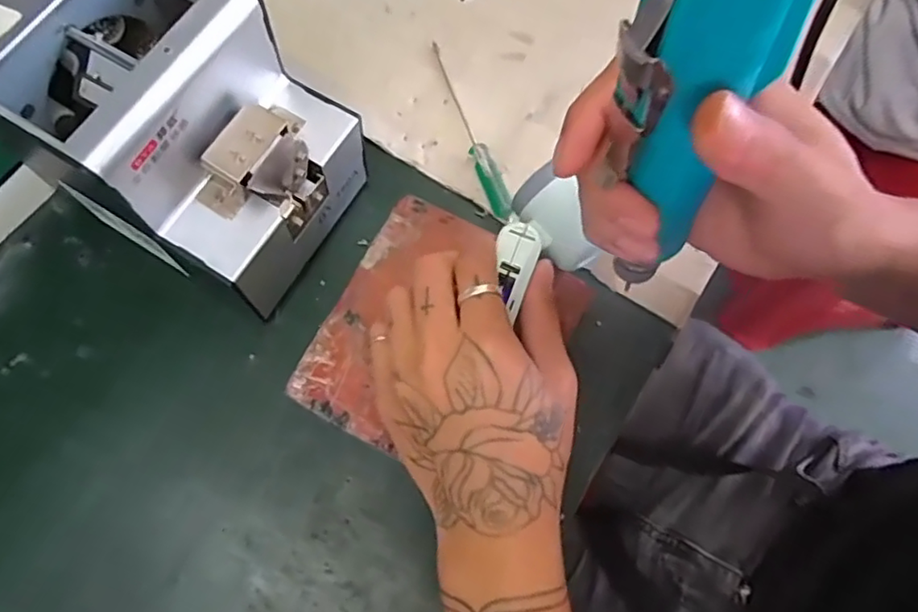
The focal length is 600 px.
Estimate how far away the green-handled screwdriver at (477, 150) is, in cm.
43.1
